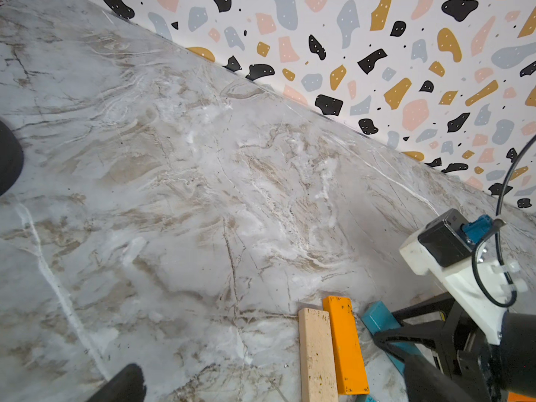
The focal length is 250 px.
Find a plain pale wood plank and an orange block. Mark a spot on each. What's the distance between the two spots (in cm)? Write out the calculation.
Plain pale wood plank: pixel (319, 393), depth: about 21.9 cm
Orange block: pixel (352, 380), depth: about 23.6 cm
Difference in the image plane: about 3.4 cm
Depth difference = 23.6 - 21.9 = 1.7 cm
Total distance = sqrt(difference in the image plane^2 + depth difference^2) = sqrt(3.4^2 + 1.7^2) = 3.8 cm
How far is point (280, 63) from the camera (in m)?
0.460
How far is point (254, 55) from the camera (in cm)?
45.3
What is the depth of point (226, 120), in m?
0.372
